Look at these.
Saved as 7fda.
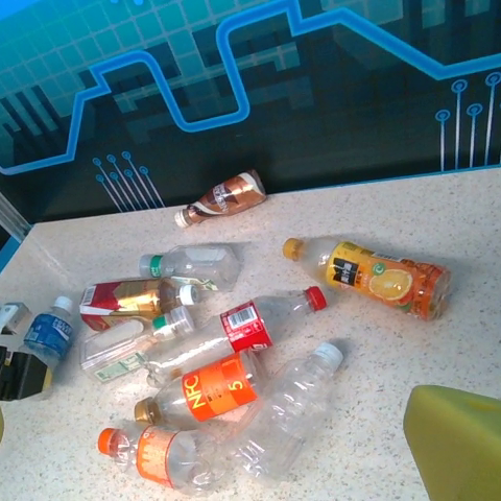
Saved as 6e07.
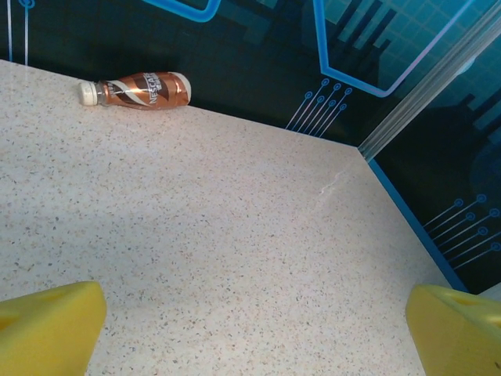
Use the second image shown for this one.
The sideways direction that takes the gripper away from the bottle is right.
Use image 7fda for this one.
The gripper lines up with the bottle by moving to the right.
